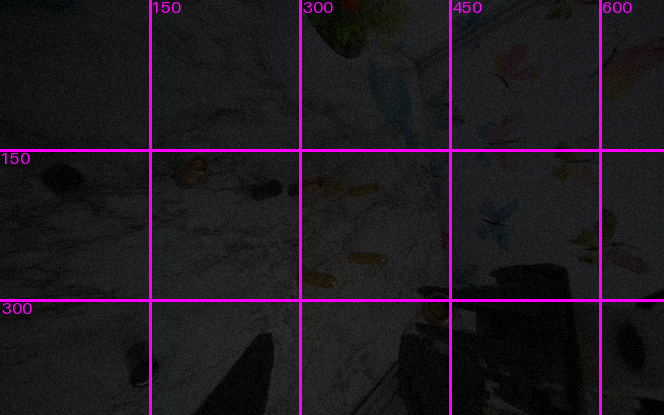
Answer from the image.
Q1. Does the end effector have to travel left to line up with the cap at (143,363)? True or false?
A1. true

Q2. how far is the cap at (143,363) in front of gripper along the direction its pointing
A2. ~54 millimetres

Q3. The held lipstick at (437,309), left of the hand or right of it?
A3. right

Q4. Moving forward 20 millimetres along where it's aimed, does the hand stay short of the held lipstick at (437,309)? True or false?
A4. true

